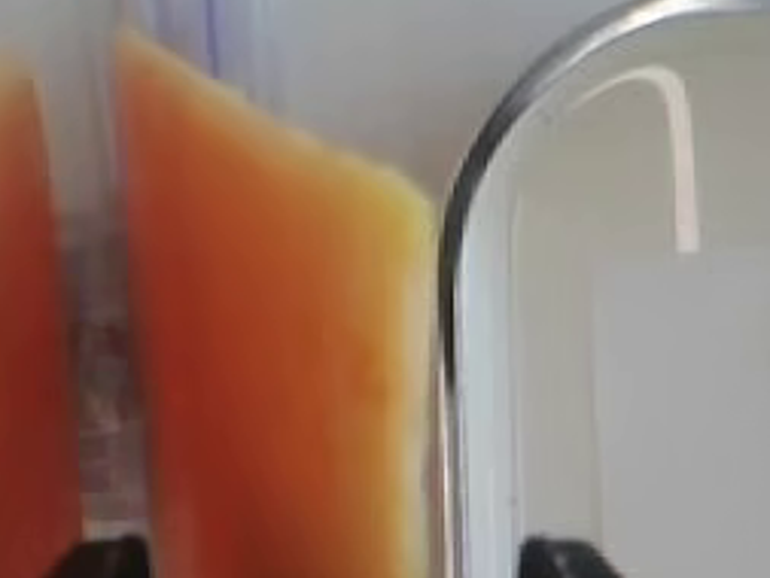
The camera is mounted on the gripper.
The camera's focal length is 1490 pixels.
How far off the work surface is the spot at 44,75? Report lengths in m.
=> 0.000
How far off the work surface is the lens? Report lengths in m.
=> 0.176
